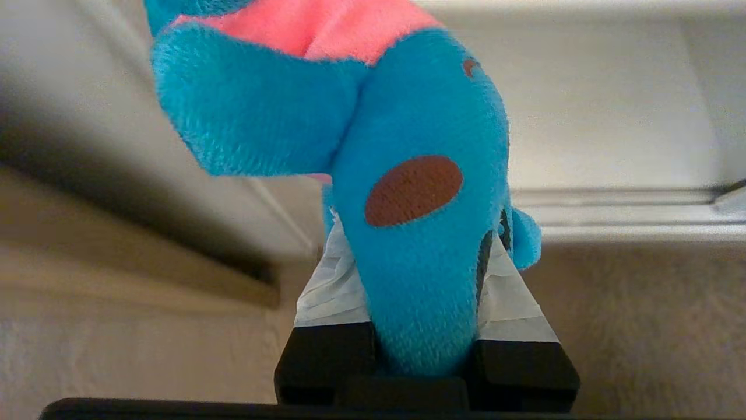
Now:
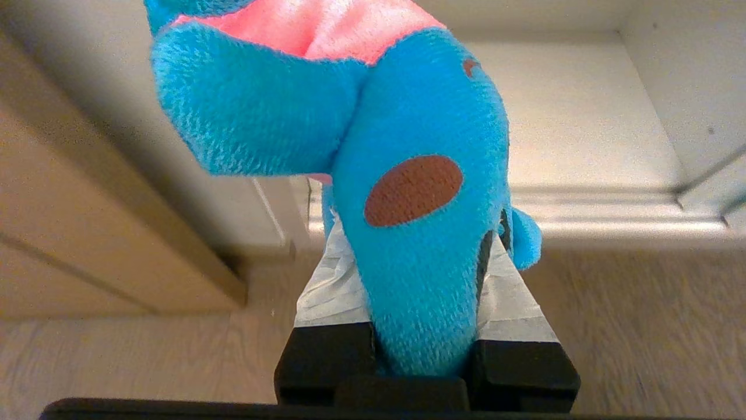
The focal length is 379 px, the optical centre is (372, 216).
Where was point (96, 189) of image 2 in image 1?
[144, 281]
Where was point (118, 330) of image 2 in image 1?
[164, 329]
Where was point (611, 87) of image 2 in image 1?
[654, 69]
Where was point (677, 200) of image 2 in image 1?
[714, 203]
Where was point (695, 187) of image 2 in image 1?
[736, 190]
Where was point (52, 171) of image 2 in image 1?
[105, 276]
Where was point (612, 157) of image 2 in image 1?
[647, 155]
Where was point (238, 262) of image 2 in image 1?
[265, 267]
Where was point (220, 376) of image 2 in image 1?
[259, 372]
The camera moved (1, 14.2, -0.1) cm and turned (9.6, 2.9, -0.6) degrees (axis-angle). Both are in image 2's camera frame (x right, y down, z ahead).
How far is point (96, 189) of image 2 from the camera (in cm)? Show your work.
Match in image 1: (144, 281)
Lens distortion: small
Corrected for the turn = (144, 281) rotated by (-9.6, -2.9, 0.6) degrees = (105, 350)
Shift in y = 350 - 189 = 161 px
Pixels from centre = 350 - 216 = 134 px
Depth = (focal length * move down - pixels from centre * move ahead) / shift = (379 * 14.2 - 134 * (-0.1)) / 161 = (5381.8 - (-13.4)) / 161 = 5395.2 / 161 = 33.5 cm
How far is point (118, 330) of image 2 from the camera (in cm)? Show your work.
Match in image 1: (164, 329)
Lens distortion: small
Corrected for the turn = (164, 329) rotated by (-9.6, -2.9, 0.6) degrees = (121, 405)
Shift in y = 405 - 330 = 75 px
Pixels from centre = 405 - 216 = 189 px
Depth = (focal length * move down - pixels from centre * move ahead) / shift = (379 * 14.2 - 189 * (-0.1)) / 75 = (5381.8 - (-18.9)) / 75 = 5400.7 / 75 = 72.0 cm
